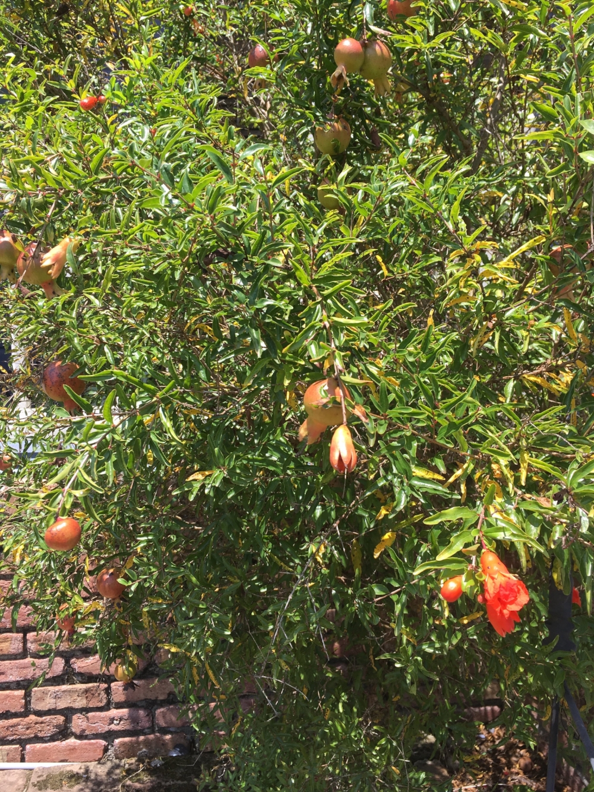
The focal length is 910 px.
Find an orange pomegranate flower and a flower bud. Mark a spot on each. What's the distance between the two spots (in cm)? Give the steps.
Orange pomegranate flower: at (502, 594), depth ≈ 86.2 cm
Flower bud: at (343, 450), depth ≈ 90.0 cm
Gap across the image ≈ 20.0 cm
Depth gap = 90.0 − 86.2 = 3.8 cm
Distance = √(gap across the image² + depth gap²) = √(20.0² + 3.8²) = 20.4 cm
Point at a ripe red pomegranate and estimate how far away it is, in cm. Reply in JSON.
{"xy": [377, 65], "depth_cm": 122.2}
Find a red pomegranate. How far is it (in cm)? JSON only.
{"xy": [322, 408], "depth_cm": 92.5}
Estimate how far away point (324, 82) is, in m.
1.352
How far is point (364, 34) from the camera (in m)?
1.250
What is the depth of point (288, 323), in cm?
99.6
